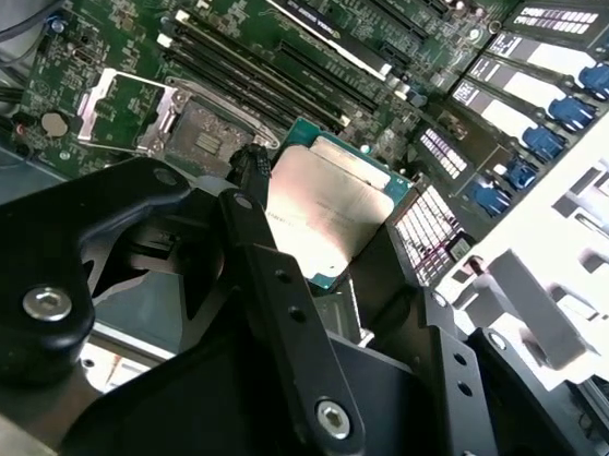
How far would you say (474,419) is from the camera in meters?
0.08

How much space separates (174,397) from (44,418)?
18 mm

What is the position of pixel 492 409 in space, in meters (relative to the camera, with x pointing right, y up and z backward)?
(0.046, -0.044, -0.106)

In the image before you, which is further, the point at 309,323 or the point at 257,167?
the point at 257,167

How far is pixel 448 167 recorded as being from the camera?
0.30 metres

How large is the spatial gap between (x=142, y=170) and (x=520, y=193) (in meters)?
0.21

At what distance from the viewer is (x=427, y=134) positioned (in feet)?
1.13

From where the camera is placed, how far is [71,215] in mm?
81

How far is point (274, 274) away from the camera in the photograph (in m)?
0.09

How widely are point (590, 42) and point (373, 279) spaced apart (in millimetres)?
197

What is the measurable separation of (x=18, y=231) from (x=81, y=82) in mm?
311

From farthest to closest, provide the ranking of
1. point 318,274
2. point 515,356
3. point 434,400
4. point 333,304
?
1. point 333,304
2. point 318,274
3. point 515,356
4. point 434,400

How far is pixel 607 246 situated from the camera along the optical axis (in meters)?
0.45

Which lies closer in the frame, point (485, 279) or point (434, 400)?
point (434, 400)

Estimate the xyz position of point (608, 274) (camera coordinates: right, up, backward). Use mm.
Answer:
(311, -48, -450)

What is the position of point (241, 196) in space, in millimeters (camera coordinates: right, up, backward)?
(-17, 8, -116)

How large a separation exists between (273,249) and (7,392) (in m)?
0.06

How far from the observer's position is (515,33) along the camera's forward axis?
308 mm

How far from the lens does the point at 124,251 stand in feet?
0.33

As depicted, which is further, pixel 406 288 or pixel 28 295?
pixel 406 288

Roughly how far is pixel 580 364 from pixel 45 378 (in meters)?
0.37

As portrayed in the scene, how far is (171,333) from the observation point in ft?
0.96

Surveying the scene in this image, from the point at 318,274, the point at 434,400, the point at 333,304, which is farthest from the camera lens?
the point at 333,304
